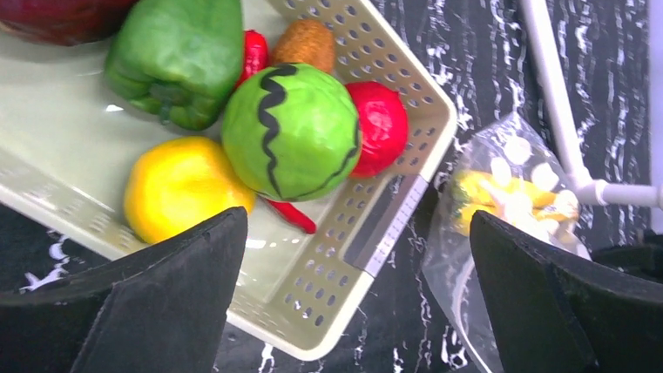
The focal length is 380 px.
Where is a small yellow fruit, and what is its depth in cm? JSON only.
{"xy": [186, 186], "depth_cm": 21.3}
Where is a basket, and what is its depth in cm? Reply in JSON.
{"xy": [75, 136], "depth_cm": 22.8}
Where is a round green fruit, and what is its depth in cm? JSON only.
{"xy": [291, 118], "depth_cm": 19.4}
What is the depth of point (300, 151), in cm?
19.7
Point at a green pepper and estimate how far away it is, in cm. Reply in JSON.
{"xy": [175, 57], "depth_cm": 19.8}
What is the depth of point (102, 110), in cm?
23.5
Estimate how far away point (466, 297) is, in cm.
28.9
